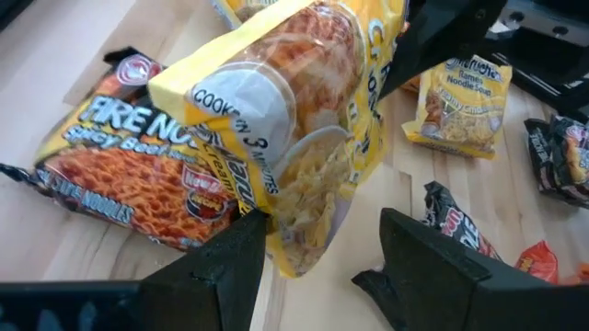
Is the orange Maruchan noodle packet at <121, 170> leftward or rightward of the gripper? left
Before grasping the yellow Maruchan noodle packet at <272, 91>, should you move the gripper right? No.
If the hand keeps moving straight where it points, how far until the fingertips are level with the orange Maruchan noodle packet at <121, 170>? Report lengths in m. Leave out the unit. 0.056
